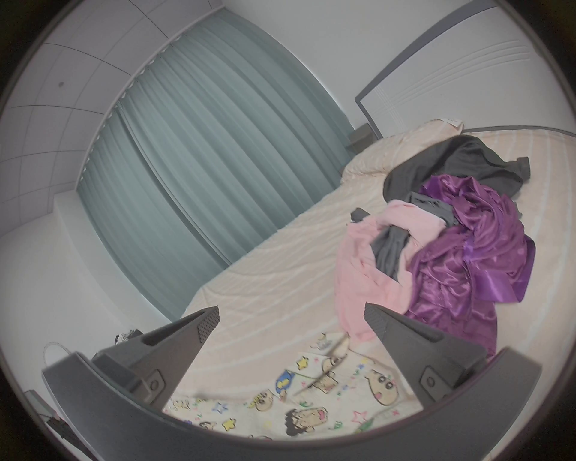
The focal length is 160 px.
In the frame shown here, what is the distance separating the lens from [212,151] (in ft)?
3.931

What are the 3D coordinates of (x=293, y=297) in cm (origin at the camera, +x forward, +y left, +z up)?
(40.3, -1.6, -18.1)

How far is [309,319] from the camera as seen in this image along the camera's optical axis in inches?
12.07

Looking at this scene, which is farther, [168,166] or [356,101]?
[168,166]

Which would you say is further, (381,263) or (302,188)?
(302,188)

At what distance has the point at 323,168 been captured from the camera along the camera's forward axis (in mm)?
1345

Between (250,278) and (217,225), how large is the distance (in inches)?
35.24

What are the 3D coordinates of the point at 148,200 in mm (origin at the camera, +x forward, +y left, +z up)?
(1282, 1477, 324)

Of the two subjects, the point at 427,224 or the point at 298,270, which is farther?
the point at 298,270

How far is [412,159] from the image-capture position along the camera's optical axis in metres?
0.290

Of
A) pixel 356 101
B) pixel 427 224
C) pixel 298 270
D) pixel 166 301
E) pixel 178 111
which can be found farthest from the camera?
pixel 166 301

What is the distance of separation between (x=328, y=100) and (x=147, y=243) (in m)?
2.426

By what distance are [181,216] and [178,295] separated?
3.389 ft

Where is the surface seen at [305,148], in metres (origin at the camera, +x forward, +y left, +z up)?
(1.266, -0.154, 0.727)

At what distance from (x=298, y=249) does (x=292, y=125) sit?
113.6cm

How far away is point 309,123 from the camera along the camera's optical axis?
3.998 feet

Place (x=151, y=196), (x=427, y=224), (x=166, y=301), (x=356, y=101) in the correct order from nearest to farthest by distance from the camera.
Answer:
1. (x=427, y=224)
2. (x=356, y=101)
3. (x=151, y=196)
4. (x=166, y=301)

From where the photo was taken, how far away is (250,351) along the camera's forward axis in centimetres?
31.6

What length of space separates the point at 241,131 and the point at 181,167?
26.07 inches

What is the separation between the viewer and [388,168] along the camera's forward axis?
551 millimetres

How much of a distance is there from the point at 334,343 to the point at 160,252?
6.412ft

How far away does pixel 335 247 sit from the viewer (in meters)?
0.470

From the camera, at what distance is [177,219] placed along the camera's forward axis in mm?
1356
